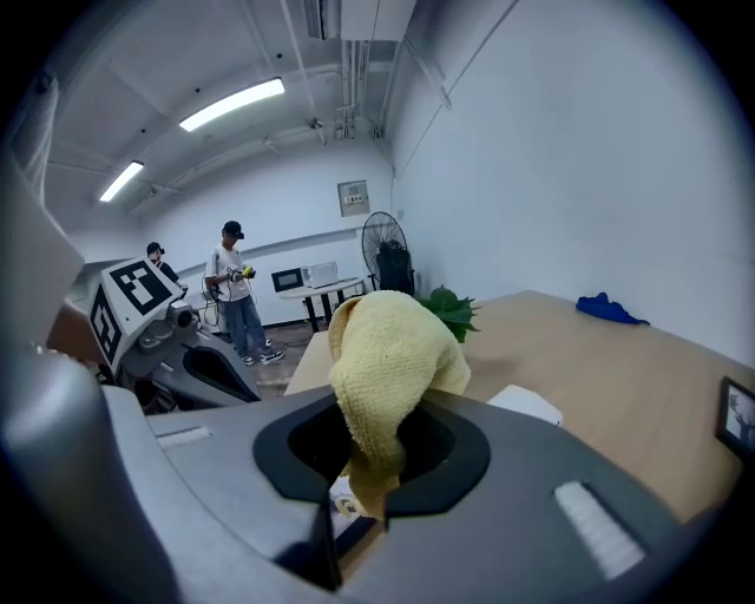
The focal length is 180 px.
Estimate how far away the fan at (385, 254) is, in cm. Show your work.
Actual size ≈ 63.5 cm
Edge pixels: (364, 260), (407, 250)
Apparent size = √((407 - 364)² + (260 - 250)²) = 44 px
Depth = focal length · actual size / apparent size = 180 · 63.5 / 44 = 259.8 cm
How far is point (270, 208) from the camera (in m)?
2.53
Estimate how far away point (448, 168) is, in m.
1.19
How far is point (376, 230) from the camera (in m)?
2.49
